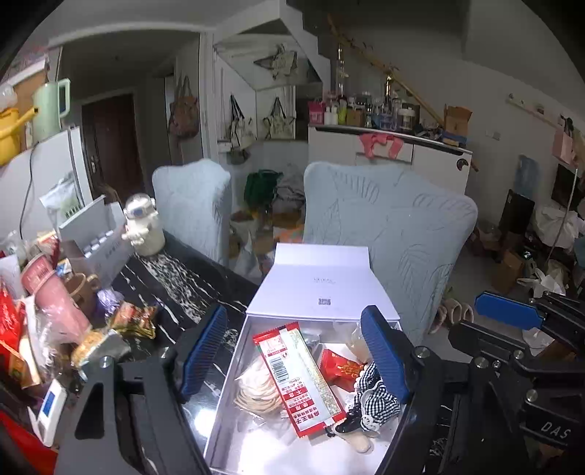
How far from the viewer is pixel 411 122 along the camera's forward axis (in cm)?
120.6

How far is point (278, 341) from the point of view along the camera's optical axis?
0.813 ft

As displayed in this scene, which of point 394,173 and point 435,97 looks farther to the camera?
point 435,97

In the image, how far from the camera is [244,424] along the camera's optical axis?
207 mm

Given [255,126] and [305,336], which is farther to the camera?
[255,126]

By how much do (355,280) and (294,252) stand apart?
0.537 feet

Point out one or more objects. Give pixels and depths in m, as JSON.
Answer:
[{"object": "black marbled bench", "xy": [172, 281], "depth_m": 0.447}, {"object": "white astronaut-shaped jar", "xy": [143, 227], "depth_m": 0.472}, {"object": "long red-and-white plastic snack packet", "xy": [297, 380], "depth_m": 0.217}, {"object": "open white cardboard gift box", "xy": [226, 398], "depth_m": 0.205}, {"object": "pale blue fabric-covered chair", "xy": [387, 227], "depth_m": 0.499}, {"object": "black-and-white gingham cloth doll", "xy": [373, 402], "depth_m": 0.184}]

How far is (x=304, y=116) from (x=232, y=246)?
1.706m

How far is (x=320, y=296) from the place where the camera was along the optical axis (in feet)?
1.154

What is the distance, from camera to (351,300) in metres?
0.337

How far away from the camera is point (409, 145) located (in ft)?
3.704

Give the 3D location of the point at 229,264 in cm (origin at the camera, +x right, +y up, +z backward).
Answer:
(-15.8, -4.5, -55.7)

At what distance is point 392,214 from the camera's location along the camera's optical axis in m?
0.494

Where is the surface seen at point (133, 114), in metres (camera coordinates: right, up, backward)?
(-2.452, 2.049, -2.370)

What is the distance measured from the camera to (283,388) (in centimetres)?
21.0

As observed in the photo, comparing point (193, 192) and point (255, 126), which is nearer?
point (193, 192)

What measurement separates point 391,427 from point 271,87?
2586 millimetres

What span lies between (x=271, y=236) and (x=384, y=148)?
1.040m
